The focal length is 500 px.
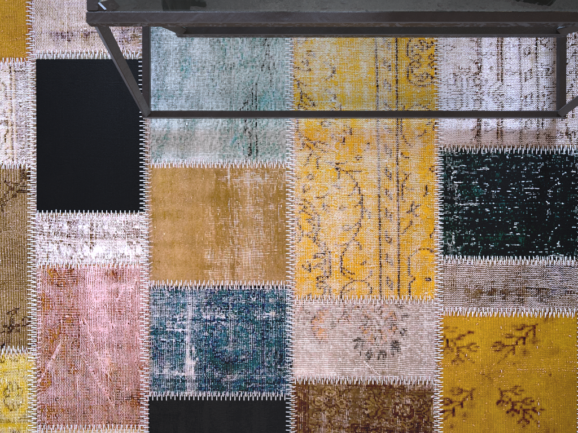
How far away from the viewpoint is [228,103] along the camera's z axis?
3.34 feet

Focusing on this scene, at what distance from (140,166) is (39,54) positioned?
305 mm

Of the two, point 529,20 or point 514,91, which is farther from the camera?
point 514,91

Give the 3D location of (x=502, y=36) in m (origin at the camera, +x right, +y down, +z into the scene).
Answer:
(0.35, -0.30, 0.82)

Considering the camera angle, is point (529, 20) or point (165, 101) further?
point (165, 101)

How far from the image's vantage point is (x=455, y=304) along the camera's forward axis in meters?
1.02

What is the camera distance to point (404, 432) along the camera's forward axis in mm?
1023

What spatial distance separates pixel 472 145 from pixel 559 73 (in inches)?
8.5

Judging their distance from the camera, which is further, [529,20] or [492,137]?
[492,137]

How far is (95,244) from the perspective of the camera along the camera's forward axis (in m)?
1.02

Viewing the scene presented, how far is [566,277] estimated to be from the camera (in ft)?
3.35

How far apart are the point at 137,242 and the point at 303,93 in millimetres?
454

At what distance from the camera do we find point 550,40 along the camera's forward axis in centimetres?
102

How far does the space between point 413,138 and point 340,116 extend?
0.52ft

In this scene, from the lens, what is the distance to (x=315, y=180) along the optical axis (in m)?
1.02

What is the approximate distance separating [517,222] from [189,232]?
2.20ft

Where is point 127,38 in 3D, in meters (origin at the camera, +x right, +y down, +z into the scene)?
(-0.33, -0.37, 1.02)

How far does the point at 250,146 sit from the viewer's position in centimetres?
102

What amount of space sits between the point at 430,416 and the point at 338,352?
0.75 ft

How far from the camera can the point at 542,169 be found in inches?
40.1

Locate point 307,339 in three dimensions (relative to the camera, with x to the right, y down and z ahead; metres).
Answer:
(0.04, 0.24, 1.02)
